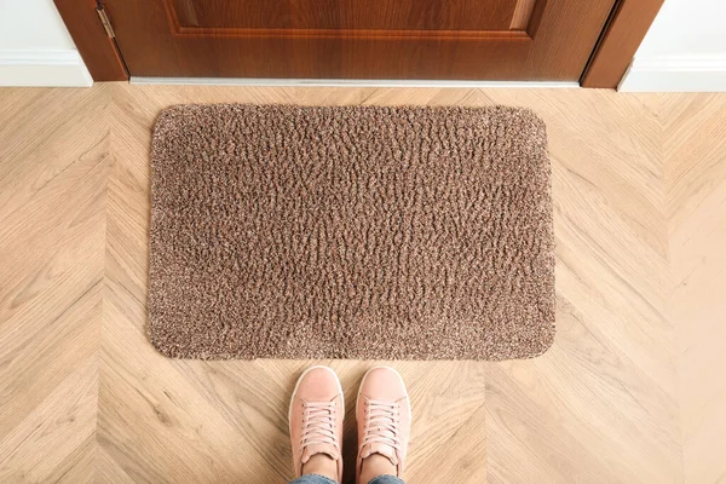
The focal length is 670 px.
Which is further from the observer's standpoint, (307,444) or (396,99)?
(396,99)

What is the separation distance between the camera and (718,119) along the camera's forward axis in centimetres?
125

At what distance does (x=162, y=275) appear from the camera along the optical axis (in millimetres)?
1147

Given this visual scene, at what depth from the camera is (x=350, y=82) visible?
1248mm

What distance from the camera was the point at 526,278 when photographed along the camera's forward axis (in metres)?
1.16

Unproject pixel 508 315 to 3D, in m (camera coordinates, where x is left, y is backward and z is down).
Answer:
(-0.25, -1.14, 0.12)

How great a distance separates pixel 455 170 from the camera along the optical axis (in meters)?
1.20

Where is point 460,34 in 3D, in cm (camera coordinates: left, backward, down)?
(-16, -114, -35)

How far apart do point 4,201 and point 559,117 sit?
1008mm

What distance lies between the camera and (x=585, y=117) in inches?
48.9

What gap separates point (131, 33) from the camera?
114cm

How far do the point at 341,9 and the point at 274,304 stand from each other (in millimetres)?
497

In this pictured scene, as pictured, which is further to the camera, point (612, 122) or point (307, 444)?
point (612, 122)

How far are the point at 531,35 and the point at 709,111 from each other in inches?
15.5

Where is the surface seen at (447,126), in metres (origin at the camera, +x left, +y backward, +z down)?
(-0.15, -1.22, -0.21)

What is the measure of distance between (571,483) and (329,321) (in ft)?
1.54

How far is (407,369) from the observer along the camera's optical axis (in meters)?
1.13

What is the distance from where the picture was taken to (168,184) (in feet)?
3.90

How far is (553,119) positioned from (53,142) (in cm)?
91

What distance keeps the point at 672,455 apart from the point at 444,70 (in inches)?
29.8
